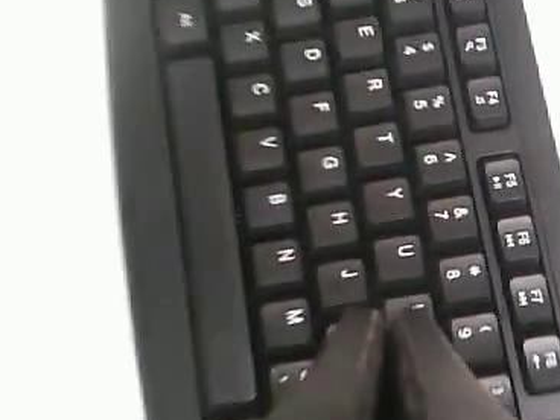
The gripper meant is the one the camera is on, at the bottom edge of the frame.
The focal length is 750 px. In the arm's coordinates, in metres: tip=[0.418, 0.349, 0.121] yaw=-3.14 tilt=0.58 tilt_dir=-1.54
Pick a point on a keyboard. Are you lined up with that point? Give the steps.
Keyboard: pixel (337, 145)
Spot straight below the gripper: (380, 380)
Error right in the picture ≈ -0.016 m
Error up in the picture ≈ 0.076 m
Picture right, in the arm's axes = (cos(yaw), sin(yaw)) = (cos(-3.14), sin(-3.14)) = (-1.000, -0.002)
Picture up, in the arm's axes = (-sin(yaw), cos(yaw)) = (0.002, -1.000)
Move = error right * picture right + error up * picture up = -0.016 * (-1.000, -0.002) + 0.076 * (0.002, -1.000) = (0.016, -0.076) m
New position = tip + move = (0.418, 0.349) + (0.016, -0.076) = (0.434, 0.273) m
Distance to move = sqrt(0.016^2 + (-0.076)^2) = 0.078 m
Lined up (within 0.02 m)? 0.078 >= 0.02, so no
